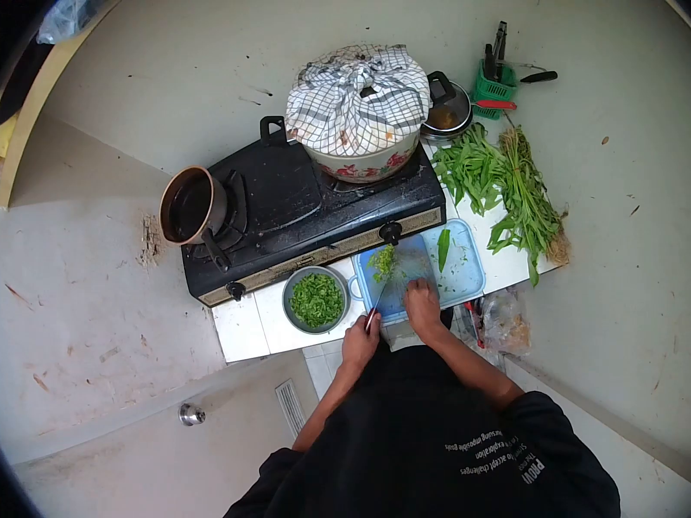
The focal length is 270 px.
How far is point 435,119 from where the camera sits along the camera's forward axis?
0.657 metres

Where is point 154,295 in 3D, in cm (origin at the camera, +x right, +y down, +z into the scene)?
(-49.4, 8.7, 55.1)

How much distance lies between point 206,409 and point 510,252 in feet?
3.295

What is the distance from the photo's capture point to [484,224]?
63.5 cm

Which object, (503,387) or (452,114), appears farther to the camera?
(452,114)

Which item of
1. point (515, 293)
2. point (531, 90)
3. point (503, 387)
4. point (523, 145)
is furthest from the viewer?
point (515, 293)

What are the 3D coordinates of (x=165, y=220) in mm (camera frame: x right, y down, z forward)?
(-467, -103, 566)

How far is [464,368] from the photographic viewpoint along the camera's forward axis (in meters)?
0.413

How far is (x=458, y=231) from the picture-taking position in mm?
640

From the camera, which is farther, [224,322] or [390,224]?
[224,322]

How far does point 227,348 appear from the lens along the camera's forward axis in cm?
74.7

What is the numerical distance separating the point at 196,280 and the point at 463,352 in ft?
2.229

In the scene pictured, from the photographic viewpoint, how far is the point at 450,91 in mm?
389

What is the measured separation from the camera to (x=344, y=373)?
50.7 cm

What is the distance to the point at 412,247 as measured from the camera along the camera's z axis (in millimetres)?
639

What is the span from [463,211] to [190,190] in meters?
0.752

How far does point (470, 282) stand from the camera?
61.7 centimetres

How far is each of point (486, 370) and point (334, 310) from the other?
15.13 inches

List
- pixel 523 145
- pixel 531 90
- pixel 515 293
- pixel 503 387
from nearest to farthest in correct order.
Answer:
pixel 503 387 < pixel 531 90 < pixel 523 145 < pixel 515 293

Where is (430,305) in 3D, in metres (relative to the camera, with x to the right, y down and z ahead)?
(0.173, 0.094, 0.516)

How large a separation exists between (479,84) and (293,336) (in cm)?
88.2

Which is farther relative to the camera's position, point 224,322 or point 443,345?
point 224,322

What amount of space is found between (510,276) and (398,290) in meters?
0.310
